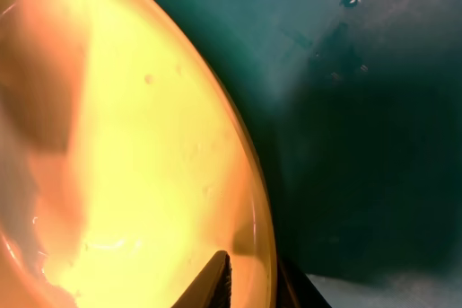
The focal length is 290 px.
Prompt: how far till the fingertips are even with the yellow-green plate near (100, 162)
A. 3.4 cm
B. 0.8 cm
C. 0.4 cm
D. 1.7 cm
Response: A.

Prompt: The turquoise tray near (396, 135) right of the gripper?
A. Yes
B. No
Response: A.

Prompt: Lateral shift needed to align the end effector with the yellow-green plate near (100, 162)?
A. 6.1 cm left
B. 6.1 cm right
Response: A.

